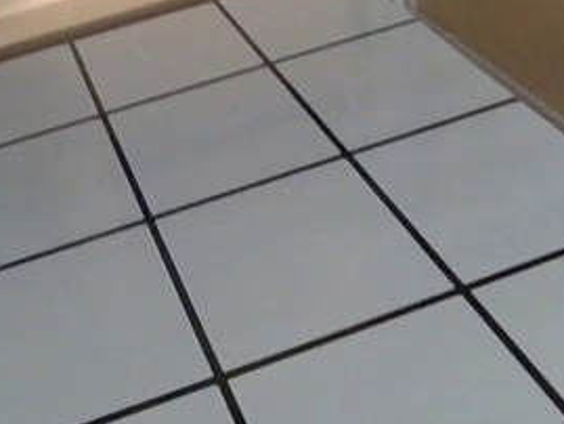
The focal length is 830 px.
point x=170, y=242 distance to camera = 0.37 m
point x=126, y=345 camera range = 0.32 m
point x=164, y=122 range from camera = 0.44 m
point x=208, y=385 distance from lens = 0.30 m
